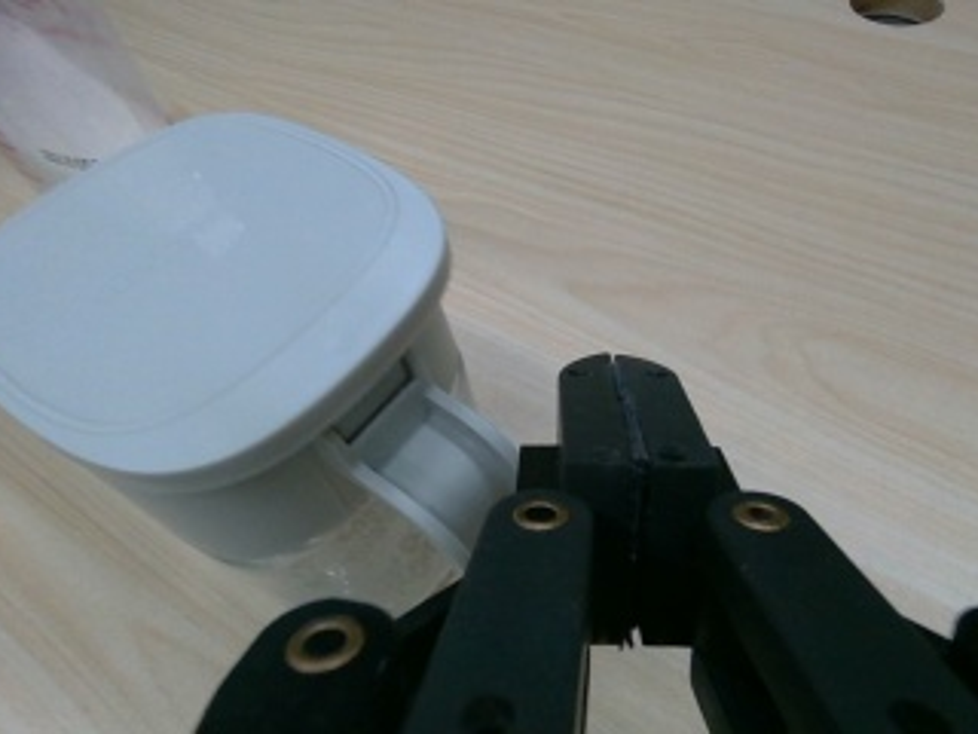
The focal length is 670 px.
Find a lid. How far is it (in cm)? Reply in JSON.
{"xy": [175, 313], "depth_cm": 11.2}
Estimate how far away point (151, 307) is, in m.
0.11
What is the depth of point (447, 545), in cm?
10.0
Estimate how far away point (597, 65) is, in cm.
35.7
